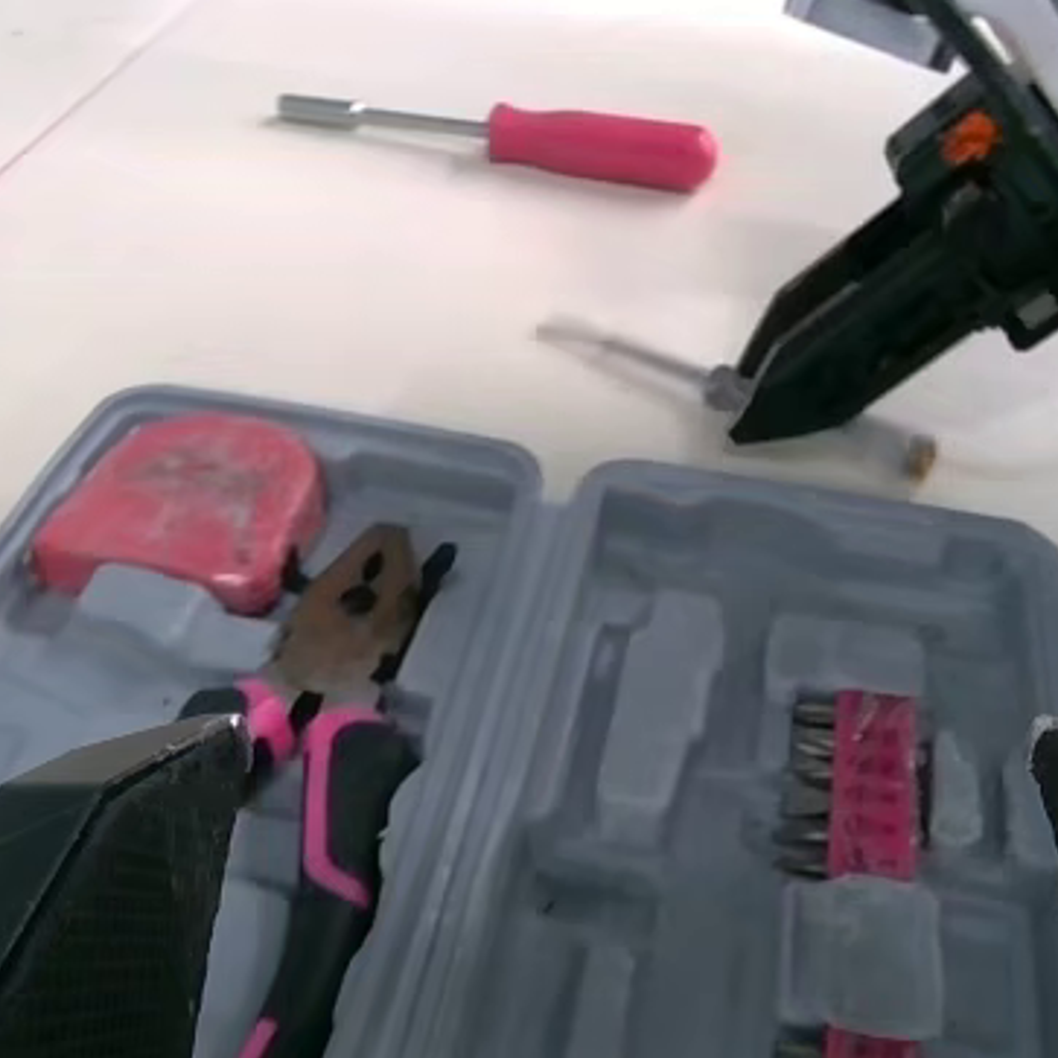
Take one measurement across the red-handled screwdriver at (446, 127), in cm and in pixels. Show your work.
Physical size ~ 17.3 cm
Edges: (277, 107), (714, 161)
Size in pixels = sqrt((714 - 277)**2 + (161 - 107)**2) = 440 px
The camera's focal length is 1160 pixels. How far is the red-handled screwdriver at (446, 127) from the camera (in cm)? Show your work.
Distance from the camera = focal length * physical size / size in pixels = 1160 * 17.3 / 440 = 45.6 cm
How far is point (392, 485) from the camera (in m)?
0.298
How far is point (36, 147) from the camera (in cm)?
43.3
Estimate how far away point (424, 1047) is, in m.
0.191
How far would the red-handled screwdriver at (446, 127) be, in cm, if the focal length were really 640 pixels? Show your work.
Distance from the camera = focal length * physical size / size in pixels = 640 * 17.3 / 440 = 25.2 cm
